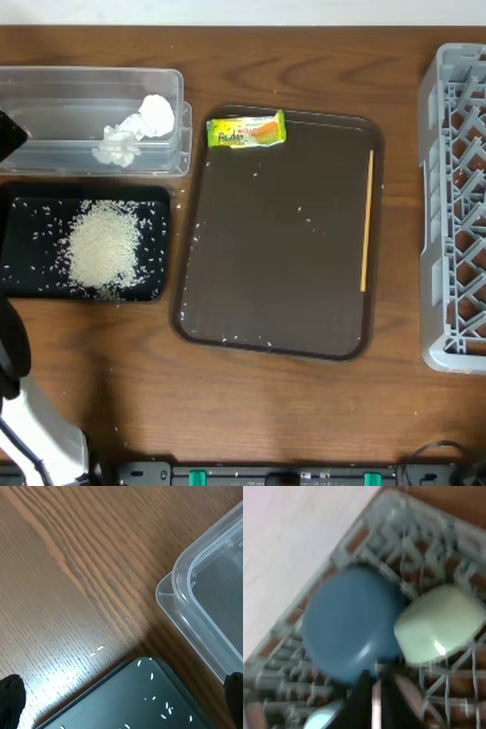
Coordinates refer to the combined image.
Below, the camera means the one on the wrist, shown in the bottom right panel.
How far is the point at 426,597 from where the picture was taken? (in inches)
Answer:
Approximately 11.1 in.
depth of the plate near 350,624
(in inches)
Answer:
Approximately 12.9 in.
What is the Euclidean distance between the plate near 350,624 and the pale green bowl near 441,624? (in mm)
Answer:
Approximately 133 mm.
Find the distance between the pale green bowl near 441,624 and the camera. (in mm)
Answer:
Approximately 253 mm.
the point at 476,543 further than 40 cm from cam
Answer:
No.
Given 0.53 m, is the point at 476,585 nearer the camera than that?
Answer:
Yes.
